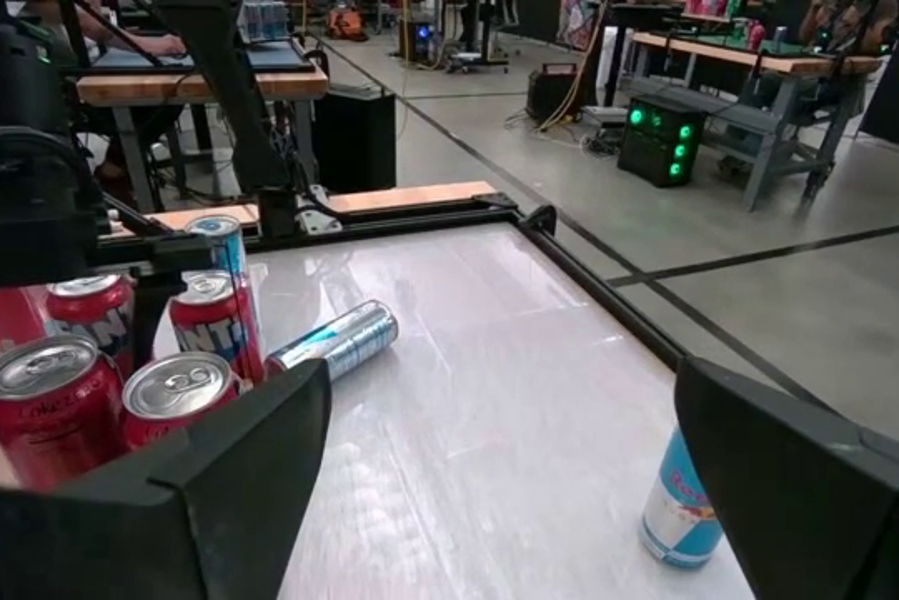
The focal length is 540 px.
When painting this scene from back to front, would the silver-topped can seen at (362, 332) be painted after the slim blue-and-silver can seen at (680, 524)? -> no
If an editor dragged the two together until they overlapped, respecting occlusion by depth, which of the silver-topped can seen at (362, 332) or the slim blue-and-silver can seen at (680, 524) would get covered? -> the silver-topped can
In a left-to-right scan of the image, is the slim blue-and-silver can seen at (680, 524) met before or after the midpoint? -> after
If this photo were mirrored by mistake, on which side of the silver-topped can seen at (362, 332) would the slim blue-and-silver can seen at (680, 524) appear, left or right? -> left
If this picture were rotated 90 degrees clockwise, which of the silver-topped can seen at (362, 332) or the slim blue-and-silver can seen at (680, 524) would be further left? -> the slim blue-and-silver can
